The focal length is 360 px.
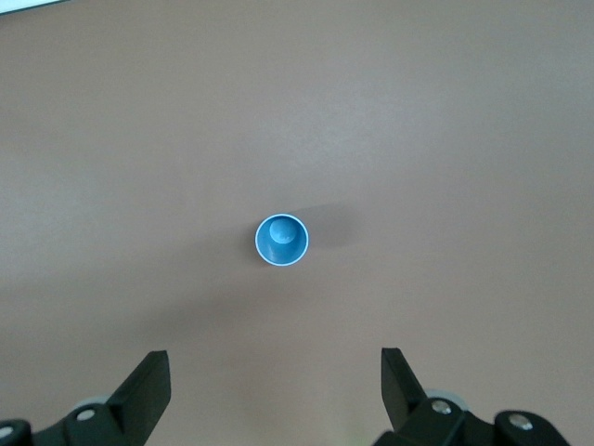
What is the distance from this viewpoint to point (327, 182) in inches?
24.77

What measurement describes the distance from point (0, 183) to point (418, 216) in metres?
0.74

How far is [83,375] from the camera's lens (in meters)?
0.66

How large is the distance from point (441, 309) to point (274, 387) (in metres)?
0.34

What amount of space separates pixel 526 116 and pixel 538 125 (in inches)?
1.07

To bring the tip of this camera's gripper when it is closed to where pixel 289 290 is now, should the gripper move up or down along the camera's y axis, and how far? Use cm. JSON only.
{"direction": "down", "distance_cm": 5.9}

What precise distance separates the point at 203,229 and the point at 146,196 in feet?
0.38

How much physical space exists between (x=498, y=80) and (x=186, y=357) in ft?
2.42

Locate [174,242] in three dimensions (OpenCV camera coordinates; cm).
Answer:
(-22.4, 3.3, 64.1)

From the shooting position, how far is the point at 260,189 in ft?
2.07

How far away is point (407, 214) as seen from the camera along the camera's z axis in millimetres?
635

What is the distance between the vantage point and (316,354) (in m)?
0.66

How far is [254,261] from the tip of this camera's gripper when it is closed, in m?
0.49

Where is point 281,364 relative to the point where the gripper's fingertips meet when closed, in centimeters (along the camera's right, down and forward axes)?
(-2.2, 19.9, 49.9)

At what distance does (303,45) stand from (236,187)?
0.875 feet

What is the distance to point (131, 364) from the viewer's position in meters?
0.66

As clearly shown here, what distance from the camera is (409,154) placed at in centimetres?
62.4

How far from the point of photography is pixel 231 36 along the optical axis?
0.60m

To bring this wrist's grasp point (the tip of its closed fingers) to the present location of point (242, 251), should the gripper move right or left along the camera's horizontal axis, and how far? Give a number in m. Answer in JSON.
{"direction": "left", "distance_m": 0.090}

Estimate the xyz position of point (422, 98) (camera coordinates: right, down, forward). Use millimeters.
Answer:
(212, -215, 614)

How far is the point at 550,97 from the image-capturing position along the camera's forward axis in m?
0.61

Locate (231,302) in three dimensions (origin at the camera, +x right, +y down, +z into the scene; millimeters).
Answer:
(-123, 141, 652)
